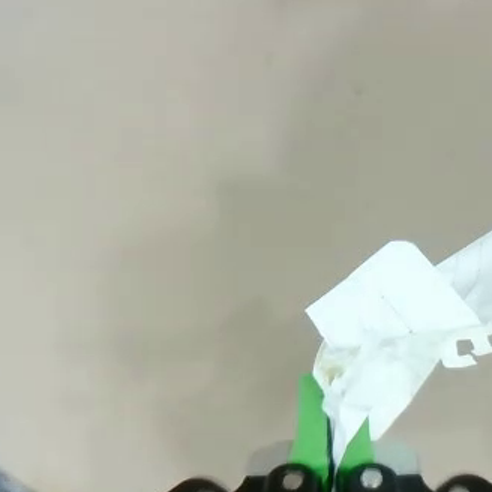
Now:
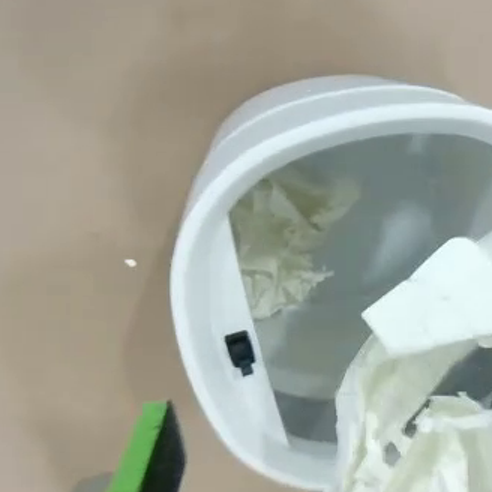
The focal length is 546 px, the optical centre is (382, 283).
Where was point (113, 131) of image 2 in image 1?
out of view
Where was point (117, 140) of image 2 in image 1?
out of view
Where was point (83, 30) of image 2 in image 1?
out of view
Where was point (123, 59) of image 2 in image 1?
out of view
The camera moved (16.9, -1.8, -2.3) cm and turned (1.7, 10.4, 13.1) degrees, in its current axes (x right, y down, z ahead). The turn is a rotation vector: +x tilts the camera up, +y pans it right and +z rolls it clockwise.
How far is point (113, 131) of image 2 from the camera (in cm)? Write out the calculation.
Same point in image 1: out of view, so can't triangulate
Estimated depth ~ 23.9 cm
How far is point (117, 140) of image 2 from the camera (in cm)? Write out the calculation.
Same point in image 1: out of view, so can't triangulate
Estimated depth ~ 24.2 cm
